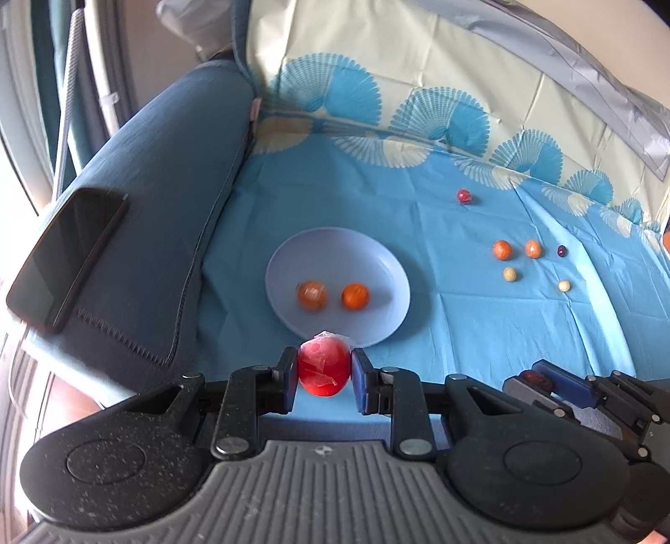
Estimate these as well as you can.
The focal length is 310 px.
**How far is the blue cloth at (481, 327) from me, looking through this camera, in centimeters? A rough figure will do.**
around 43cm

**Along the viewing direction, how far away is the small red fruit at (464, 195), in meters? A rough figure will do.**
around 0.59m

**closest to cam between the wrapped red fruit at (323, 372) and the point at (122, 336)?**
the wrapped red fruit at (323, 372)

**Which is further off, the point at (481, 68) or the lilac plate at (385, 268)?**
the point at (481, 68)

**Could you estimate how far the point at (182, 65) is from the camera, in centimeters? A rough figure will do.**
around 71cm

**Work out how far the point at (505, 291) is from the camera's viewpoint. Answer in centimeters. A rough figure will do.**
around 48cm

